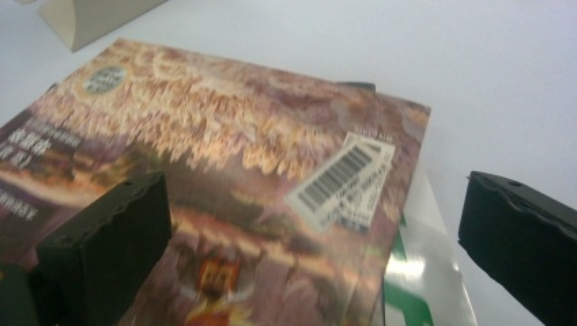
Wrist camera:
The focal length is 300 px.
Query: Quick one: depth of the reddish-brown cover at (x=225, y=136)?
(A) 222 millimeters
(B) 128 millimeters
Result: B
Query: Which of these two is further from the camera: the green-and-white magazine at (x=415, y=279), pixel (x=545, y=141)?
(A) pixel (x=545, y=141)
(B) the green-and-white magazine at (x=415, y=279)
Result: A
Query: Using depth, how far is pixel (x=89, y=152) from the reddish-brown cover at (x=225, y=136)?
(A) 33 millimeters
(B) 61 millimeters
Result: B
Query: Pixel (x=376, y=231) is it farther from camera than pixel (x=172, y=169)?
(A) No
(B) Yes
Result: A
